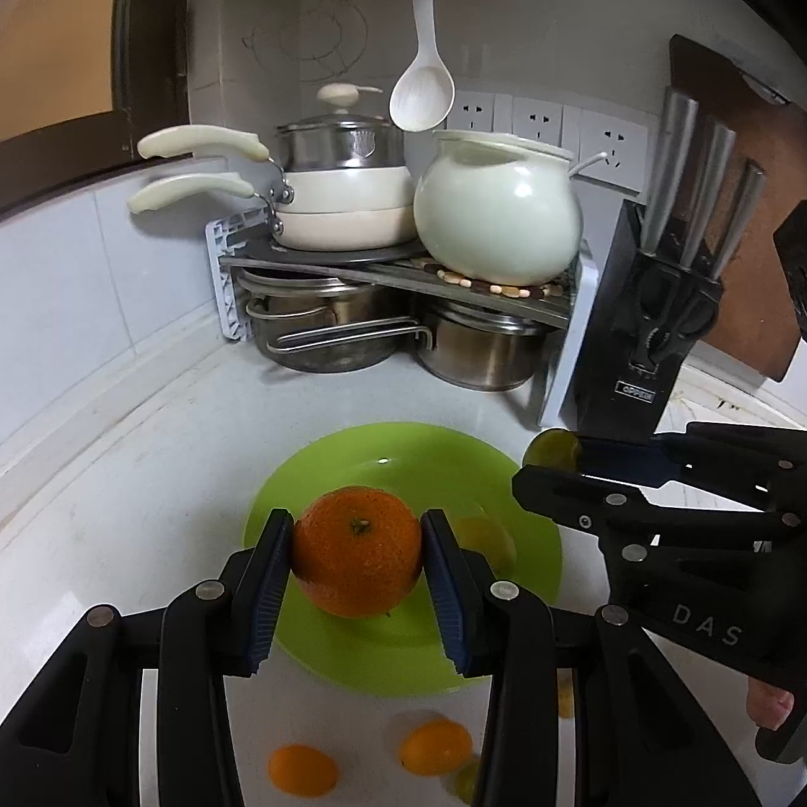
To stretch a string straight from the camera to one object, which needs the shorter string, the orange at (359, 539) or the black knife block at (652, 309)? the orange
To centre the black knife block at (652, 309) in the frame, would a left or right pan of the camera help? right
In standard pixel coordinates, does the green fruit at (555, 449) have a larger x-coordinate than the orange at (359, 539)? yes
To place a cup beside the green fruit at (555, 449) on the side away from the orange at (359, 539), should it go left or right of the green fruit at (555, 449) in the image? right
